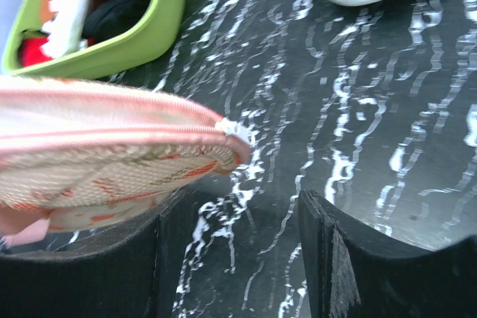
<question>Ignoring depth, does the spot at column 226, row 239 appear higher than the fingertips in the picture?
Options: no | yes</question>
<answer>no</answer>
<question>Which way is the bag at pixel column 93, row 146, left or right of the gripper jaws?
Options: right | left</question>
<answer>left</answer>
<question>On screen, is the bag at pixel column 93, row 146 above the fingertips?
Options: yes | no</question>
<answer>yes</answer>
